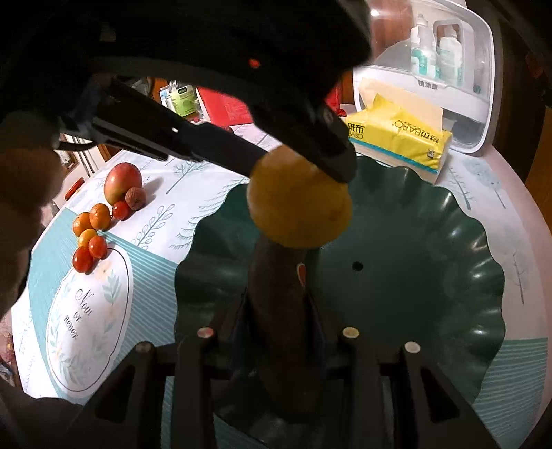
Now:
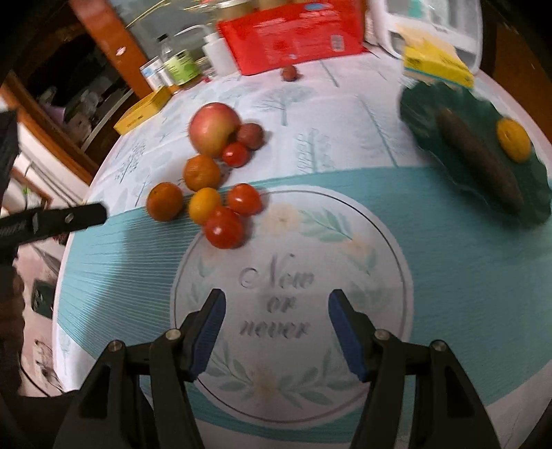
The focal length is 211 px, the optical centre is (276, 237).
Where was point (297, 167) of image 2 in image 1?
[135, 236]
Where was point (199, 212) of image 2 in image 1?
[80, 242]
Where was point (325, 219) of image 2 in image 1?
[114, 283]
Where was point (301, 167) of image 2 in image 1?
[137, 237]
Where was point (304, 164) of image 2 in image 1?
[139, 236]
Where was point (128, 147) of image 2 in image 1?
[119, 161]
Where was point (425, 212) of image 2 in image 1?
[161, 321]
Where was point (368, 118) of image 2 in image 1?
[220, 203]
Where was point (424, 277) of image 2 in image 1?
hidden
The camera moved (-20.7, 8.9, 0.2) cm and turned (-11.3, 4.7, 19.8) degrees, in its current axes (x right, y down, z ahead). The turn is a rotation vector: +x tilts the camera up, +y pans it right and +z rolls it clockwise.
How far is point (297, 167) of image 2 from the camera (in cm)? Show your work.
In image 1: (135, 236)
Lens distortion: too large to triangulate
Depth by eye ≈ 20.1 cm
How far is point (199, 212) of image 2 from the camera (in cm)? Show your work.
In image 1: (80, 242)
Lens distortion: too large to triangulate
Depth by eye ≈ 17.9 cm
